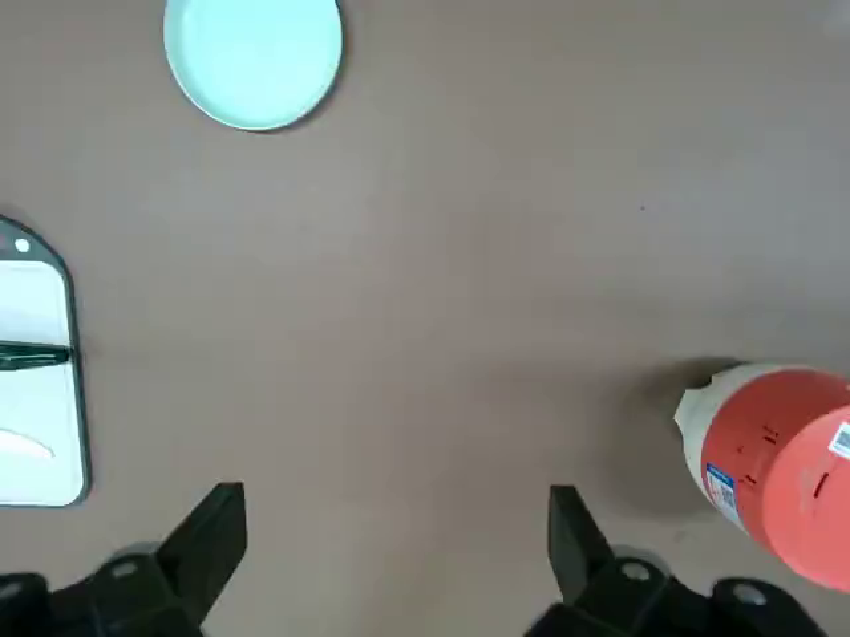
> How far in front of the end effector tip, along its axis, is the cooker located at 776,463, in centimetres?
about 25.9 cm
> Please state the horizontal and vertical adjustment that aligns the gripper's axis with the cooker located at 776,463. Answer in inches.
11.5 in to the right / 3.8 in down
